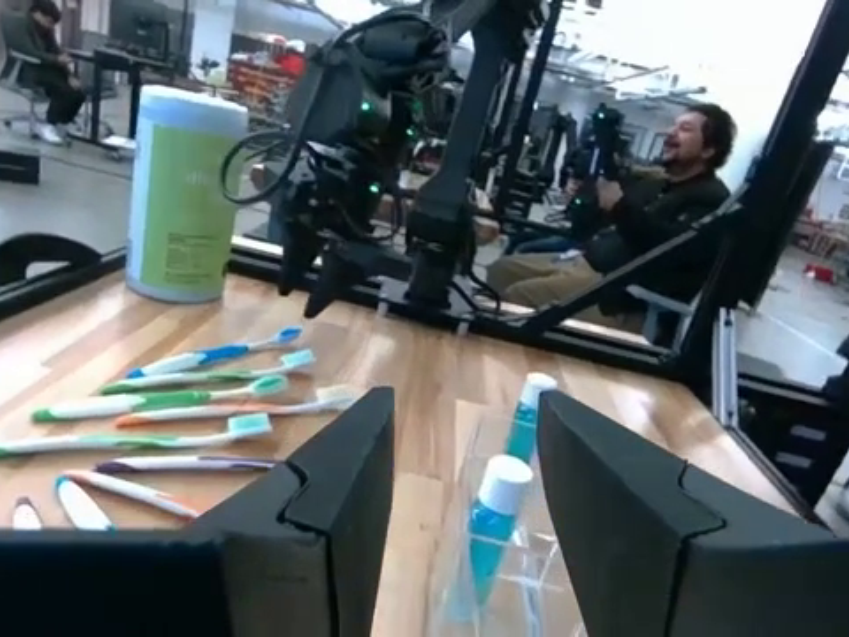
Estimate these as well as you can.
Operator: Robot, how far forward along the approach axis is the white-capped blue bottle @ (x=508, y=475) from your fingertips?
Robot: Approximately 0.189 m
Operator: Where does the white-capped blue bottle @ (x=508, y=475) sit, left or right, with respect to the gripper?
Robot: Right
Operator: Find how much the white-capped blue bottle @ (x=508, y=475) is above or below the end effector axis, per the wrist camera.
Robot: Down 0.142 m
